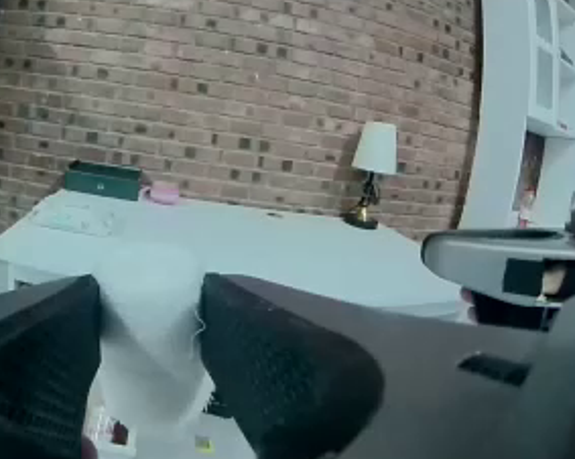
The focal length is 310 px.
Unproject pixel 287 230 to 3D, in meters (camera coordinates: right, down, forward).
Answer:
(0.000, 0.004, 1.086)

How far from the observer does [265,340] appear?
8.0cm

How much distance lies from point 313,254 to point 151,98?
2.463 ft

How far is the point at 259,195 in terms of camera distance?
1255 millimetres

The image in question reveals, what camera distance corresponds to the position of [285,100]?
45.91 inches

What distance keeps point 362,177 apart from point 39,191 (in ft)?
4.436

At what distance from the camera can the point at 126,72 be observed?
87.8 centimetres

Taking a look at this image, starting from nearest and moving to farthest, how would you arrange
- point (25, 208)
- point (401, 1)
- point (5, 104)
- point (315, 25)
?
point (5, 104)
point (25, 208)
point (315, 25)
point (401, 1)

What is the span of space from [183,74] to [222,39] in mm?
201

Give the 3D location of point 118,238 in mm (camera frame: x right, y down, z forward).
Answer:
(-376, 39, 651)

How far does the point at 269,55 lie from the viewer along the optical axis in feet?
3.540

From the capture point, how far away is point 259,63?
1073 millimetres

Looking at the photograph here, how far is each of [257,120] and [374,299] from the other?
0.743 m

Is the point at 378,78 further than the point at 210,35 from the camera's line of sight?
Yes

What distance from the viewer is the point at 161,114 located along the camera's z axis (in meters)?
0.987

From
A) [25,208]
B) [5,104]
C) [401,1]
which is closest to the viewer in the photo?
[5,104]

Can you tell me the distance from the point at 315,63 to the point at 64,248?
3.676 feet

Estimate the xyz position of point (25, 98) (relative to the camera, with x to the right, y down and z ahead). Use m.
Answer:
(-0.911, -0.434, 0.750)

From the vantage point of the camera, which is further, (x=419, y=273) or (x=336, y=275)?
(x=419, y=273)

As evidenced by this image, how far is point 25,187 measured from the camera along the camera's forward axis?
87.4 centimetres

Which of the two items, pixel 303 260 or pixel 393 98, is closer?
pixel 303 260

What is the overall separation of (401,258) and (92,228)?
3.002 feet

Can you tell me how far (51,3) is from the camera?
25.94 inches
